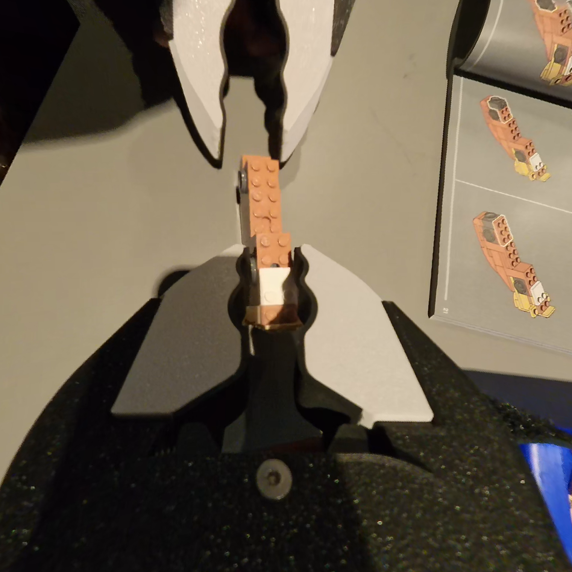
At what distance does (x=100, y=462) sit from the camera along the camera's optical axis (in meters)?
0.06

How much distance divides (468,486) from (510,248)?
0.19 meters

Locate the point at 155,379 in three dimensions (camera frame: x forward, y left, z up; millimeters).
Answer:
(70, 30, -21)

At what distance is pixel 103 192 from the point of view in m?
0.17

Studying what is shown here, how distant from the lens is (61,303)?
150mm

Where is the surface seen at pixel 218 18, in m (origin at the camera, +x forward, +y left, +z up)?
(0.129, 0.031, 0.121)

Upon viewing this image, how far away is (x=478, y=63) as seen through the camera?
0.673 ft

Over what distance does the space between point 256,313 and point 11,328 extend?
0.402 feet

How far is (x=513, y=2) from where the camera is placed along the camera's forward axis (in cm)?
19.3

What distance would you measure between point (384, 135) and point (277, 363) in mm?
165

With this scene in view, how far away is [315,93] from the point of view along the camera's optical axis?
152 mm

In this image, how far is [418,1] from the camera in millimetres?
236

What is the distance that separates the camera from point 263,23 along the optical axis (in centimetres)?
16.6

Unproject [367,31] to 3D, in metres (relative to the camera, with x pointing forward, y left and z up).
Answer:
(0.221, -0.061, 0.192)

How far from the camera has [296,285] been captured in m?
0.13

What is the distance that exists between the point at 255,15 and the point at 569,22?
201 millimetres

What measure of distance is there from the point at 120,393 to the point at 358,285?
0.07 meters

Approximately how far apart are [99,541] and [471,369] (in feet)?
0.61
